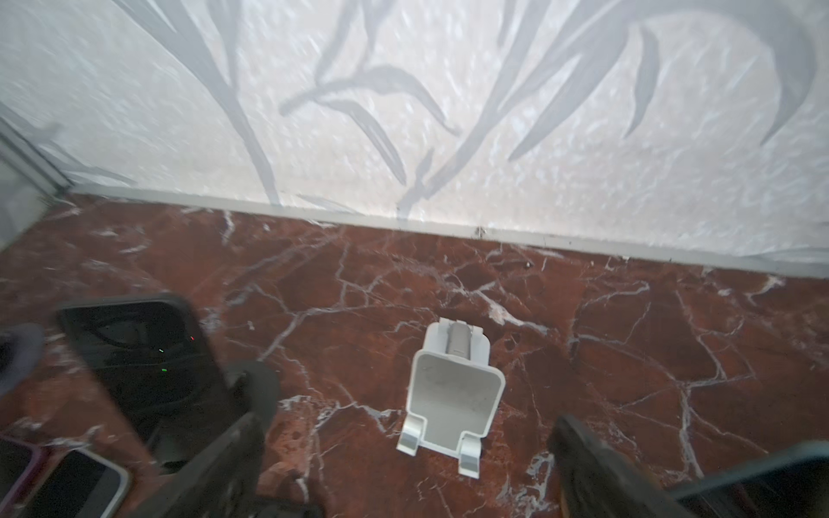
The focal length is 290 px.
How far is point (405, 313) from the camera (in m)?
0.335
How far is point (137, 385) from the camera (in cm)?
18.3
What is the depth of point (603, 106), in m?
0.290
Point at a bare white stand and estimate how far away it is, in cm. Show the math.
Pixel: (452, 399)
Edge pixels: (409, 383), (497, 408)
Apparent size = √((497 − 409)² + (408 − 383)²) = 91 px
True size ≈ 6.7 cm
Depth = focal length × true size ÷ apparent size = 290 × 6.7 ÷ 91 = 21.4 cm
